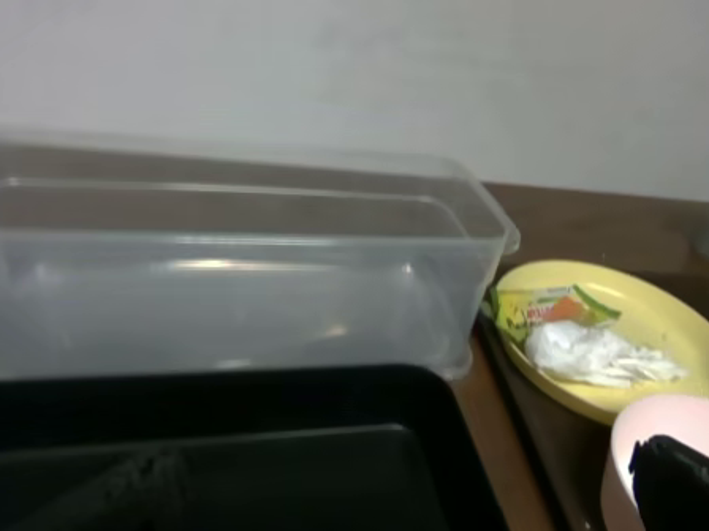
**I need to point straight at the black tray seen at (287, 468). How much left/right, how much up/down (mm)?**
61 millimeters left, then 129 millimeters down

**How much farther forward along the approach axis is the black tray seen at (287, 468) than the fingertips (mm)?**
125 millimeters

